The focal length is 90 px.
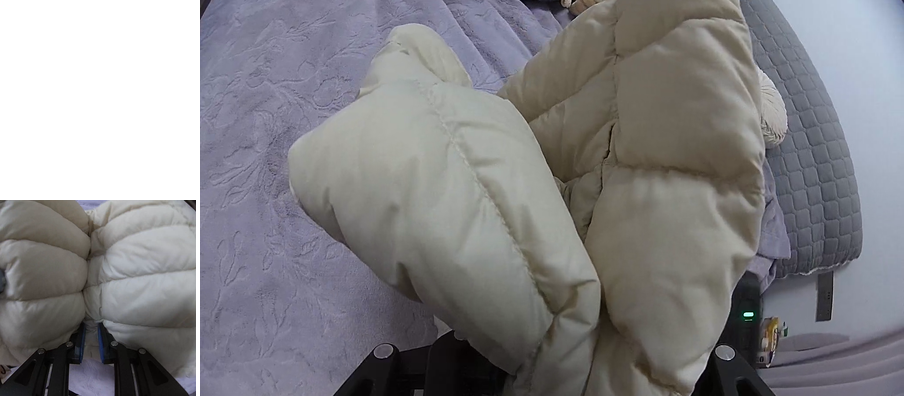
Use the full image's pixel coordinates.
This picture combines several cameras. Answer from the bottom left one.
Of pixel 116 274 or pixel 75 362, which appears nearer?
pixel 75 362

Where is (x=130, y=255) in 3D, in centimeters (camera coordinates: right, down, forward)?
(3.1, -4.1, 7.8)

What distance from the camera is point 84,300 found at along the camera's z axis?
0.121 m

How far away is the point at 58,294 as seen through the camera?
0.085 m

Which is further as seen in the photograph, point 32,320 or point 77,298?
point 77,298

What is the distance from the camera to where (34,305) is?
0.062 metres

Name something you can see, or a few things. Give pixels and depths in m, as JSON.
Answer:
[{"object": "cream puffer jacket", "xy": [146, 278], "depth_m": 0.075}]

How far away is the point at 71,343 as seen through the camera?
74 millimetres

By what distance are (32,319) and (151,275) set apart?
0.109m

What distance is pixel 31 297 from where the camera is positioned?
0.062 metres

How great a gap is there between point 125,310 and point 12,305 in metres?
0.100

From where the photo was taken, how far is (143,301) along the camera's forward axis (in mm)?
74

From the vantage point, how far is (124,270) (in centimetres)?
8.3

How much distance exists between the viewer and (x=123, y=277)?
0.285 feet

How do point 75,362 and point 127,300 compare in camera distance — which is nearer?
point 75,362

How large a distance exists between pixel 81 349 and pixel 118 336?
4.4 centimetres

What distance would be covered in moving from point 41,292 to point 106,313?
0.072 metres

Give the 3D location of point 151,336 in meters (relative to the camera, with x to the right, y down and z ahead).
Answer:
(0.049, 0.033, 0.068)
